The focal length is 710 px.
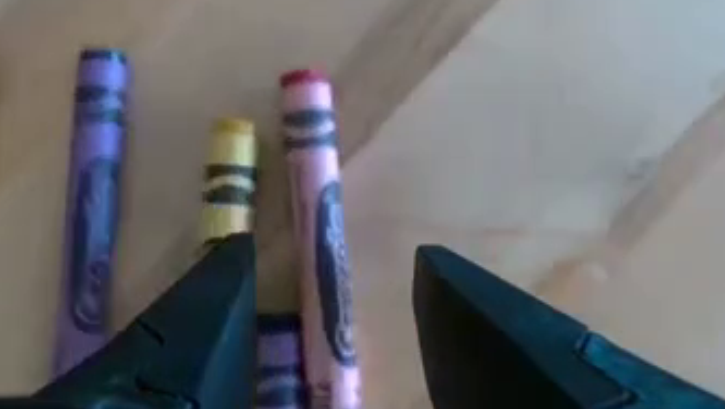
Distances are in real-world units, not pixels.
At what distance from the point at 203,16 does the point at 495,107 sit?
54 mm

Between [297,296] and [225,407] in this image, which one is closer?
[225,407]

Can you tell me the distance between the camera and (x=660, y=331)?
0.120m

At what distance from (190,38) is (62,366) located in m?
0.061

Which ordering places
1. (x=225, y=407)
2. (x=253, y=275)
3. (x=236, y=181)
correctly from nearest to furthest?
(x=225, y=407) < (x=253, y=275) < (x=236, y=181)

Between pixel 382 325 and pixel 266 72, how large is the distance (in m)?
0.048

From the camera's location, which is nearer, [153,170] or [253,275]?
[253,275]

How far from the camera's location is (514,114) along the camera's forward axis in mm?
123

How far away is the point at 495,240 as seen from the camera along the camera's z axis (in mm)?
122

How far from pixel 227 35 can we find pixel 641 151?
0.242 feet

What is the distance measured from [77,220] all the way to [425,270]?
5.9 cm

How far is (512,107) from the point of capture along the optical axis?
123 millimetres

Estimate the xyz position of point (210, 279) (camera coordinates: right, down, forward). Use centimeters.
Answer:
(-1.9, 0.9, 8.6)

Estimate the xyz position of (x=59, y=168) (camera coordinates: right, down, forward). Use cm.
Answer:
(-5.5, -0.6, 12.2)

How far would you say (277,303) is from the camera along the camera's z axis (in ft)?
0.389

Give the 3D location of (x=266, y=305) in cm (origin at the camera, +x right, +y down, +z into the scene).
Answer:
(-1.6, 1.7, 11.9)

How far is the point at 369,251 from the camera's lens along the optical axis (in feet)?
0.398

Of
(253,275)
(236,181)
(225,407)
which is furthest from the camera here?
(236,181)

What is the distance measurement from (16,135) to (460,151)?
0.261 feet

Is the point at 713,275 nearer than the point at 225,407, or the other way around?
the point at 225,407

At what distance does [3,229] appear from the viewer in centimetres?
12.1

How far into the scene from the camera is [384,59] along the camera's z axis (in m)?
0.124

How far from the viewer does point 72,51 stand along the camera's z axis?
4.89 inches
